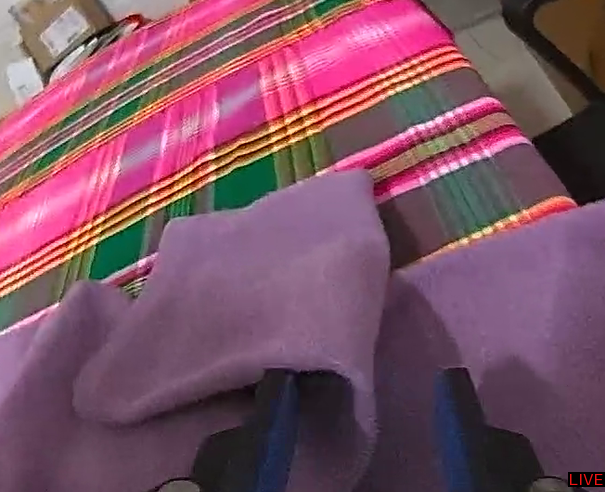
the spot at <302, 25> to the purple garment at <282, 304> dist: 30 cm.
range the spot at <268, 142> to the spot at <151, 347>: 15 cm.
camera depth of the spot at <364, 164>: 25 cm.
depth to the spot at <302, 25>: 41 cm.
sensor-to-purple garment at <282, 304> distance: 18 cm.
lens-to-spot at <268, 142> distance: 31 cm.
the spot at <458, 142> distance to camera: 23 cm.
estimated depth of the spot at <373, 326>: 16 cm.
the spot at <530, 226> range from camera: 17 cm.
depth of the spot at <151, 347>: 20 cm.
